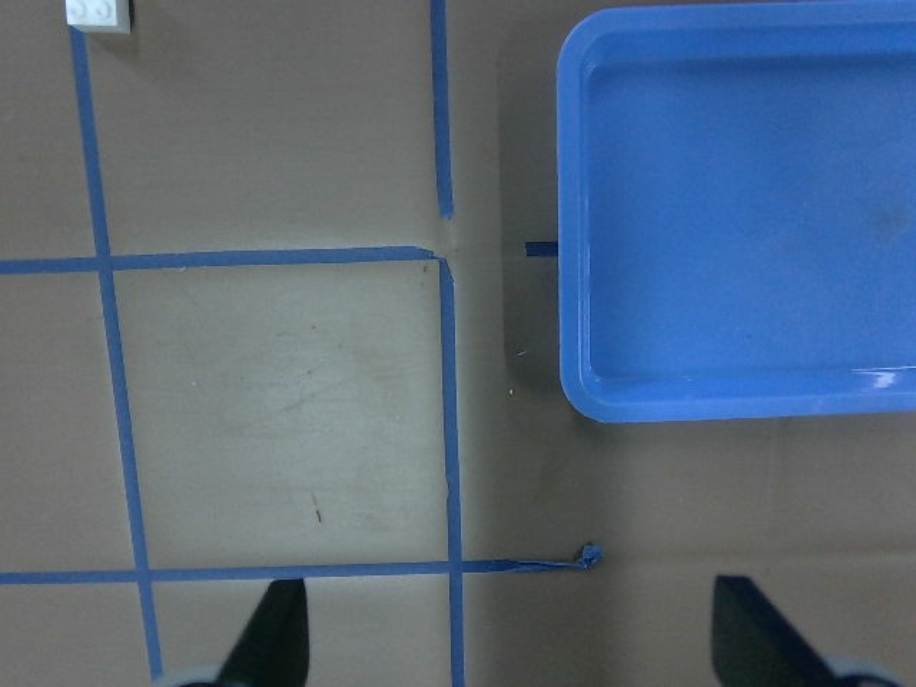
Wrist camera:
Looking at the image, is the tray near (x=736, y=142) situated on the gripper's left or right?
right

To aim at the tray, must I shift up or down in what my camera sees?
up

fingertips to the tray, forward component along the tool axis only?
31.1 centimeters

